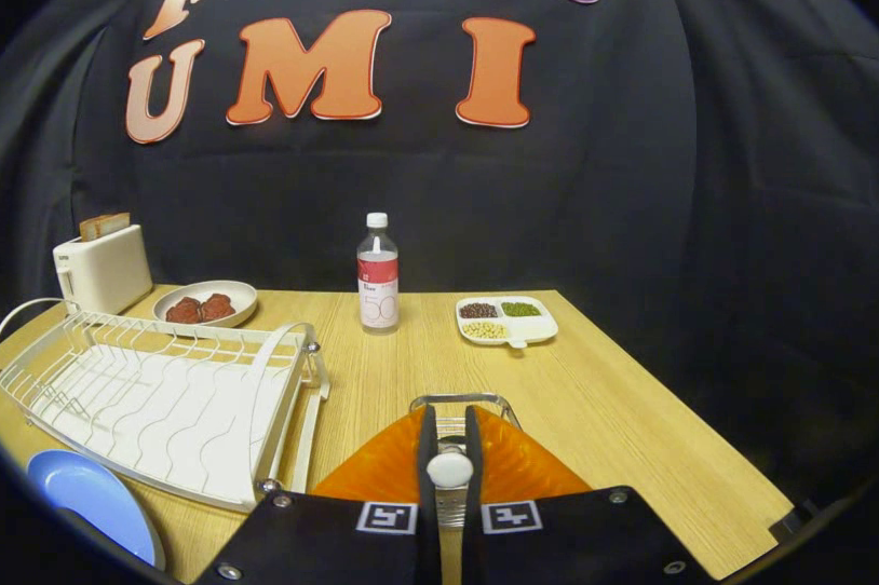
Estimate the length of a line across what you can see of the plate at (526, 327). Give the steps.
Real size ≈ 14.9 cm
Edges: (457, 322), (555, 322)
Size in the image = 555 - 457 = 98 px
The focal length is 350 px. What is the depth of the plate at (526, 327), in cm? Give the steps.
Depth = focal length * real size / size in the image = 350 * 14.9 / 98 = 53.2 cm
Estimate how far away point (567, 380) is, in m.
0.39
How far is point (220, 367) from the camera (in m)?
0.35
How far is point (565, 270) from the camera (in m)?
0.79
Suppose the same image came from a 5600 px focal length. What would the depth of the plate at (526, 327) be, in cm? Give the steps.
Depth = focal length * real size / size in the image = 5600 * 14.9 / 98 = 851.4 cm
